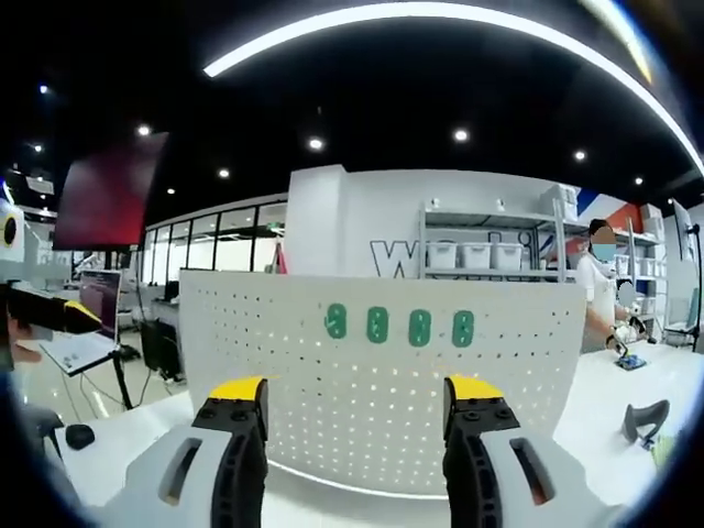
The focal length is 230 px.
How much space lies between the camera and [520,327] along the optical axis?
0.739 ft

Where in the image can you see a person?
[604, 288]

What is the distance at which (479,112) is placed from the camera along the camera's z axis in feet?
6.163

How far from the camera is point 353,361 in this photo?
0.924 feet

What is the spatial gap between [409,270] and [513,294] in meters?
2.445

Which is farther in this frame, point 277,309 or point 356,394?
point 277,309

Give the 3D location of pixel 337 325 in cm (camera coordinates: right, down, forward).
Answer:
(-2.3, 6.7, 28.9)

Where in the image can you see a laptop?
(83, 350)

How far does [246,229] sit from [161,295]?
2.483 meters

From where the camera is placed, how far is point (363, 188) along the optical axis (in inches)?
112.27

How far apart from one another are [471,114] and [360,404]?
9.488ft

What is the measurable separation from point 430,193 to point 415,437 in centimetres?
279.1

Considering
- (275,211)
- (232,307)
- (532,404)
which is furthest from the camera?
(275,211)

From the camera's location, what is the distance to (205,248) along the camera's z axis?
422.9 cm

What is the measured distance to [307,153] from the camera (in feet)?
10.302

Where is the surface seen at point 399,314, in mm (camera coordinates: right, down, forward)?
(52, 49, 268)

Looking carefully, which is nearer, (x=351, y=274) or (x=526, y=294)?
(x=526, y=294)

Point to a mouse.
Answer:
(77, 436)

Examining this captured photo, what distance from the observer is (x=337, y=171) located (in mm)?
2678

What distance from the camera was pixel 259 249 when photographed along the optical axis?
374.0cm

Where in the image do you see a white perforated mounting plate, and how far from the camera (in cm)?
(373,386), 27.3 cm
